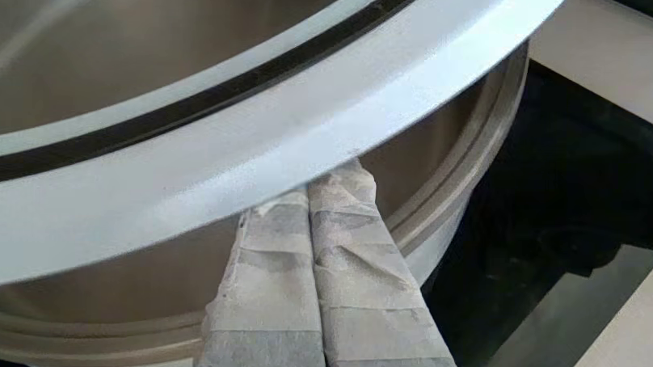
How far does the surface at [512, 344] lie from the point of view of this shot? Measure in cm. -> 26.8 cm
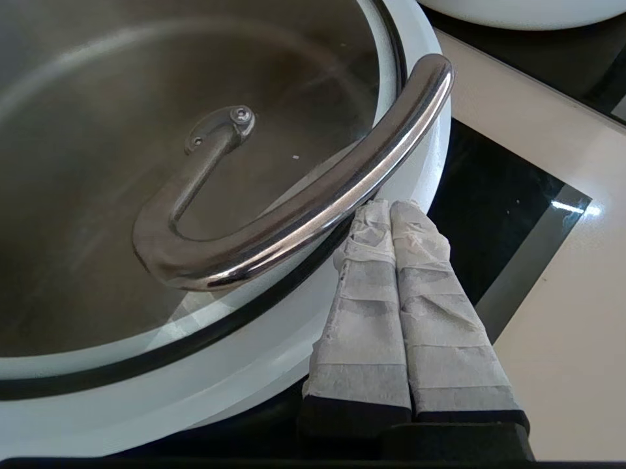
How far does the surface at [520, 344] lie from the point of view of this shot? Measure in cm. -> 25.4 cm
